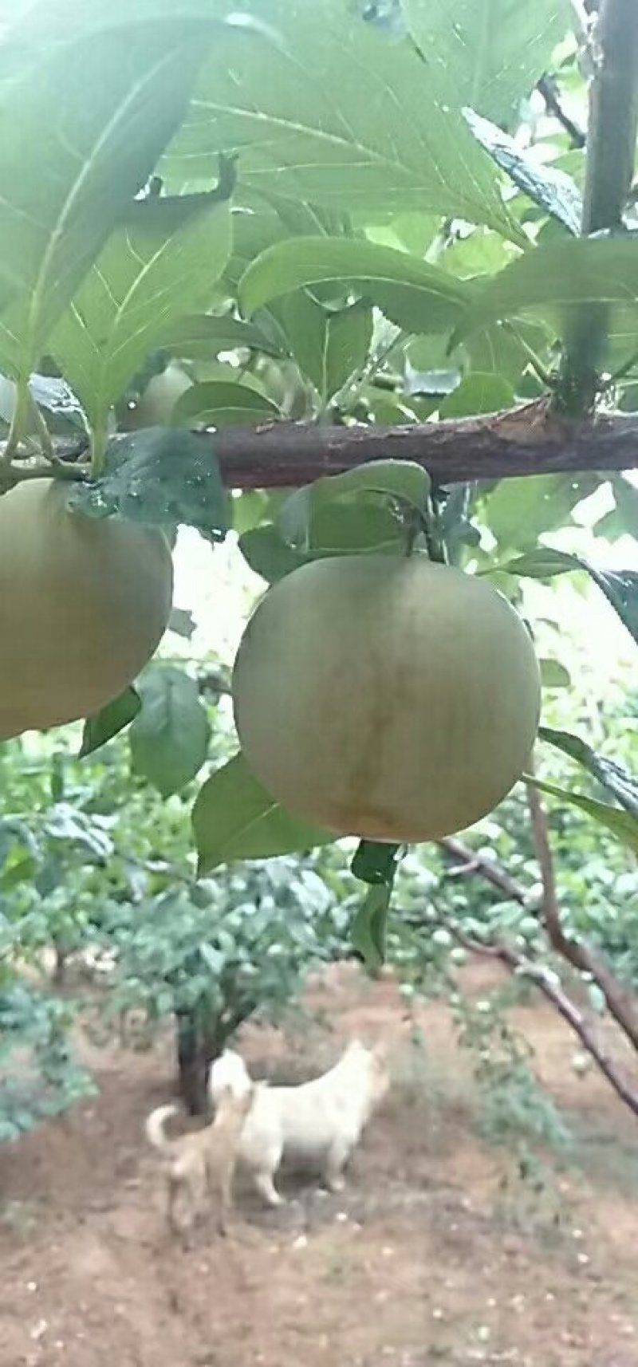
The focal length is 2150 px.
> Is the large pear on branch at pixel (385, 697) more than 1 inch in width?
Yep
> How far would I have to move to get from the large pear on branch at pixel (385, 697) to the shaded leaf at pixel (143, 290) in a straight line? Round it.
~4 inches
